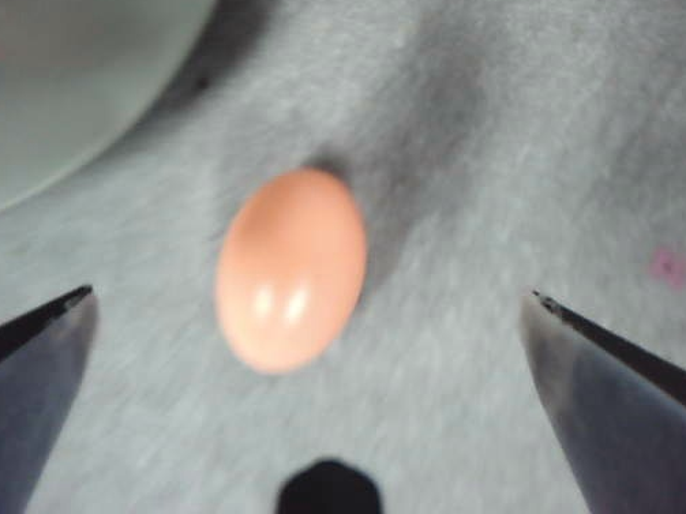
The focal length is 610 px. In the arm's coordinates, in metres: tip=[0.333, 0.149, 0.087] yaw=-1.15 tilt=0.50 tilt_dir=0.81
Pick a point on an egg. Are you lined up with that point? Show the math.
Egg: at (291, 267)
Spot straight below the gripper: (348, 288)
Error right in the image ≈ -0.015 m
Error up in the image ≈ 0.006 m
Image right, in the arm's axes = (cos(yaw), sin(yaw)) = (cos(-1.15), sin(-1.15)) = (0.408, -0.913)
Image up, in the arm's axes = (-sin(yaw), cos(yaw)) = (0.913, 0.408)
Move = error right × image right + error up × image up = -0.015 × (0.408, -0.913) + 0.006 × (0.913, 0.408) = (-0.001, 0.016) m
Target = tip + move = (0.333, 0.149) + (-0.001, 0.016) = (0.332, 0.165) m
Distance to move = √((-0.001)² + 0.016²) = 0.016 m
Lined up (within 0.02 m)? 0.016 < 0.02, so yes
